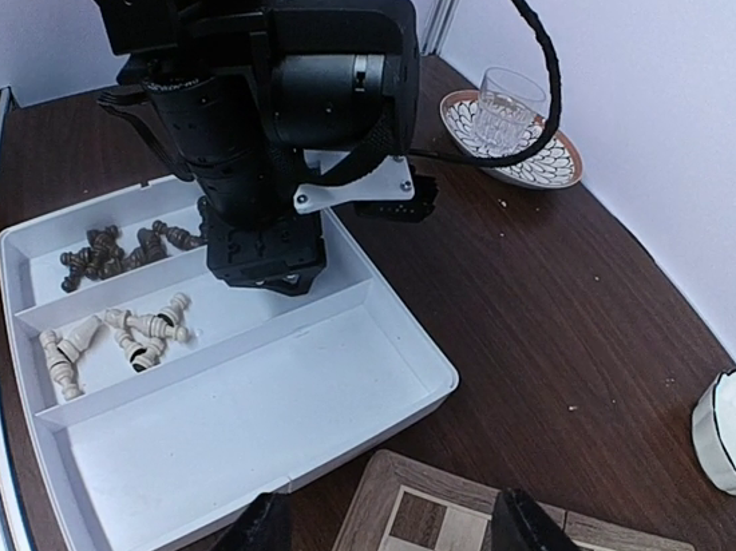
Q1. I need to know which of the point at [44, 475] and the point at [349, 415] is farther from the camera.
A1. the point at [349, 415]

Q2. Say the depth of the point at [517, 24]. Answer in cm.
A2. about 62.9 cm

Q3. Estimate how far from the lens the point at [414, 31] is. Answer in cm.
A3. about 16.3 cm

